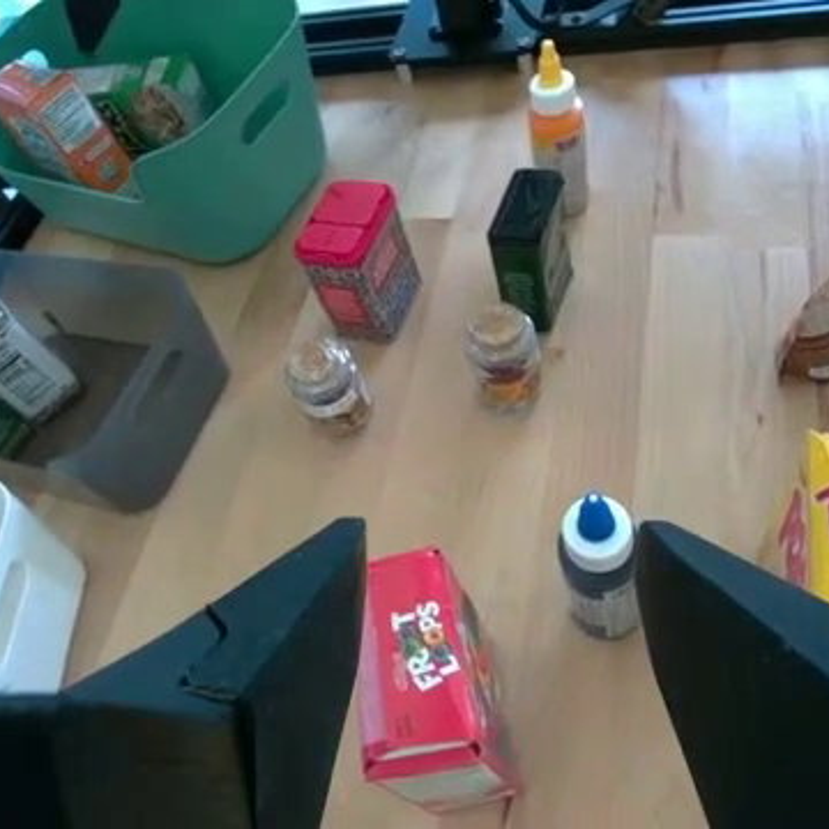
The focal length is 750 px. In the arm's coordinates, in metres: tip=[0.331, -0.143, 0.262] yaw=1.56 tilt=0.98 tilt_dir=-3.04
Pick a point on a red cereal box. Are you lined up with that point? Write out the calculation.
Red cereal box: at (424, 668)
Where the gripper would land if lowered straight down: (560, 819)
Gap right in the picture ≈ -0.037 m
Gap up in the picture ≈ 0.029 m
Picture right, in the arm's axes = (cos(yaw), sin(yaw)) = (cos(1.56), sin(1.56)) = (0.011, 1.000)
Picture up, in the arm's axes = (-sin(yaw), cos(yaw)) = (-1.000, 0.011)
Move = gap right · picture right + gap up · picture up = -0.037 · (0.011, 1.000) + 0.029 · (-1.000, 0.011) = (-0.029, -0.037) m
Goal = tip + move = (0.331, -0.143) + (-0.029, -0.037) = (0.302, -0.180) m
Distance to move = √((-0.029)² + (-0.037)²) = 0.047 m
Lined up (within 0.02 m)? 0.047 ≥ 0.02, so no
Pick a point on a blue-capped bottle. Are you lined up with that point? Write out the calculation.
Blue-capped bottle: at (595, 565)
Where the gripper would land if lowered straight down: (560, 819)
Gap right in the picture ≈ 0.024 m
Gap up in the picture ≈ 0.075 m
Picture right, in the arm's axes = (cos(yaw), sin(yaw)) = (cos(1.56), sin(1.56)) = (0.011, 1.000)
Picture up, in the arm's axes = (-sin(yaw), cos(yaw)) = (-1.000, 0.011)
Move = gap right · picture right + gap up · picture up = 0.024 · (0.011, 1.000) + 0.075 · (-1.000, 0.011) = (-0.075, 0.025) m
Goal = tip + move = (0.331, -0.143) + (-0.075, 0.025) = (0.256, -0.118) m
Distance to move = √((-0.075)² + 0.025²) = 0.079 m
Lined up (within 0.02 m)? 0.079 ≥ 0.02, so no
